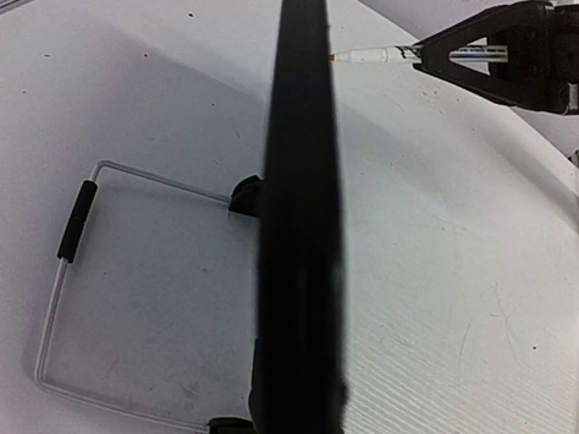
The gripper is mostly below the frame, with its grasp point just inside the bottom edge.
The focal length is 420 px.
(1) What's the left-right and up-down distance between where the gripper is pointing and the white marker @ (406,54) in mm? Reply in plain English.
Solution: The planar move that aligns the end effector with the white marker @ (406,54) is 53 mm to the right and 73 mm up.
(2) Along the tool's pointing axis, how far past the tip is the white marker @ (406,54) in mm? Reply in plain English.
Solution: Only counting the approach direction, the white marker @ (406,54) is forward of the fingertip plane by 168 mm.
